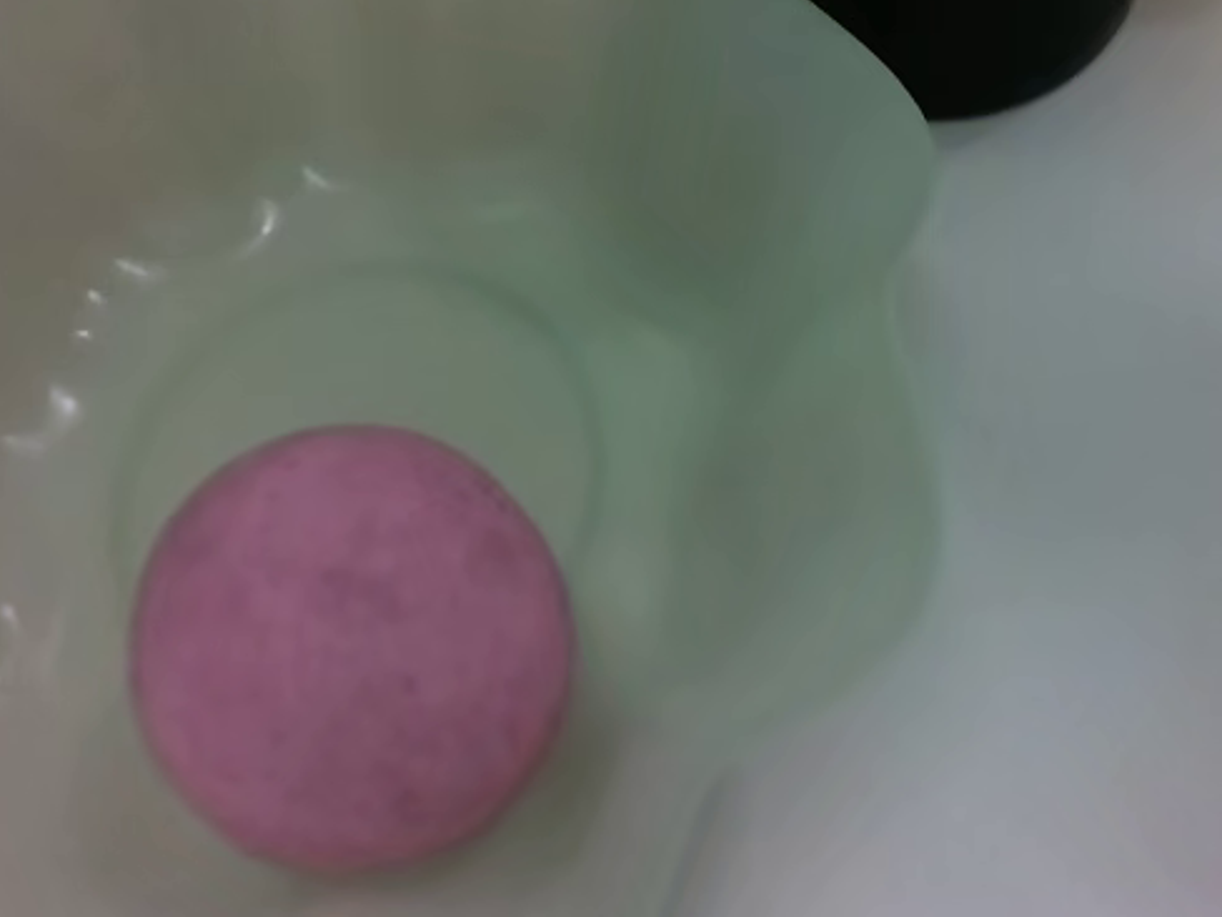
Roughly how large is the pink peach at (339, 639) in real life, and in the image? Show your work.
Real size ≈ 6.4 cm
Opposite edges: (194, 494), (504, 804)
Size in pixels = sqrt((504 - 194)^2 + (804 - 494)^2) = 438 px
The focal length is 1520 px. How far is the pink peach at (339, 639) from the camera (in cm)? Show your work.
Depth = focal length * real size / size in pixels = 1520 * 6.4 / 438 = 22.2 cm
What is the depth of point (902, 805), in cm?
24.3
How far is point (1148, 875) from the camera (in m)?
0.233
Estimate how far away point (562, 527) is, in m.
0.271
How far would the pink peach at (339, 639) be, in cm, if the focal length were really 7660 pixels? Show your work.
Depth = focal length * real size / size in pixels = 7660 * 6.4 / 438 = 111.9 cm
